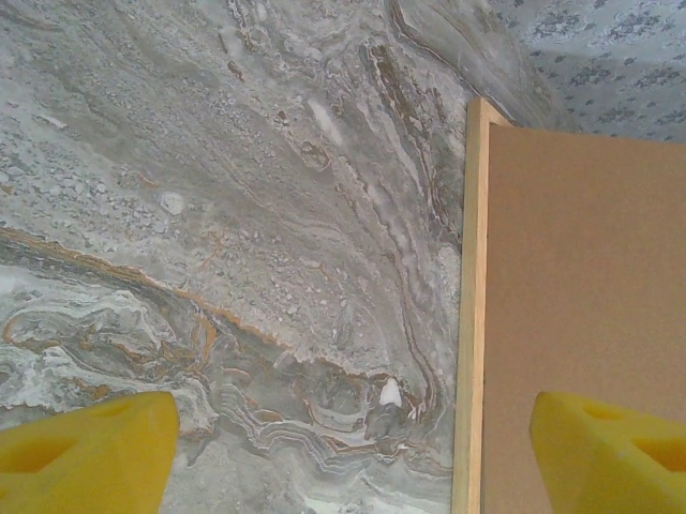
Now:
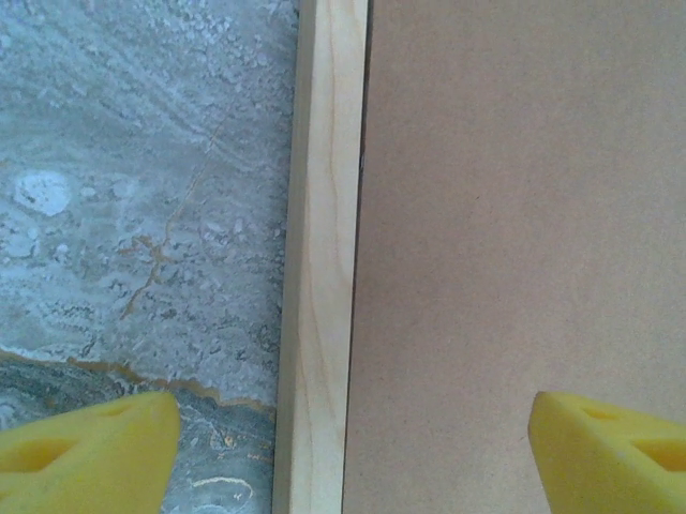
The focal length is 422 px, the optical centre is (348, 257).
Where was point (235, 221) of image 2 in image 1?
[255, 231]
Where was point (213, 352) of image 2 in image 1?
[240, 298]
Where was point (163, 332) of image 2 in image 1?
[217, 282]
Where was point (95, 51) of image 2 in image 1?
[201, 140]
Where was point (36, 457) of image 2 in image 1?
on the gripper
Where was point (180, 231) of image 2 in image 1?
[230, 232]
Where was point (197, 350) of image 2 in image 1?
[232, 295]
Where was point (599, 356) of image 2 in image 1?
[438, 343]
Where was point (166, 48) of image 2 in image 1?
[231, 142]
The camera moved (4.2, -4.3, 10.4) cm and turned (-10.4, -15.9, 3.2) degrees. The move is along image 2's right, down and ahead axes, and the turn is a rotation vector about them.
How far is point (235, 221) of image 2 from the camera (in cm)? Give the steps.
Match in image 1: (255, 231)
Lens distortion: small
Corrected for the turn = (255, 231) rotated by (10.4, 15.9, -3.2) degrees = (369, 155)
Shift in x = 369 - 235 = 134 px
Pixels from centre = 369 - 348 = 21 px
Depth = (focal length * move right - pixels from centre * move ahead) / shift = (422 * 4.2 - 21 * 10.4) / 134 = (1772.4 - 218.4) / 134 = 1554 / 134 = 11.6 cm
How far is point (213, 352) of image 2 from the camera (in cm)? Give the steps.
Match in image 1: (240, 298)
Lens distortion: small
Corrected for the turn = (240, 298) rotated by (10.4, 15.9, -3.2) degrees = (360, 223)
Shift in x = 360 - 213 = 147 px
Pixels from centre = 360 - 348 = 12 px
Depth = (focal length * move right - pixels from centre * move ahead) / shift = (422 * 4.2 - 12 * 10.4) / 147 = (1772.4 - 124.8) / 147 = 1647.6 / 147 = 11.2 cm
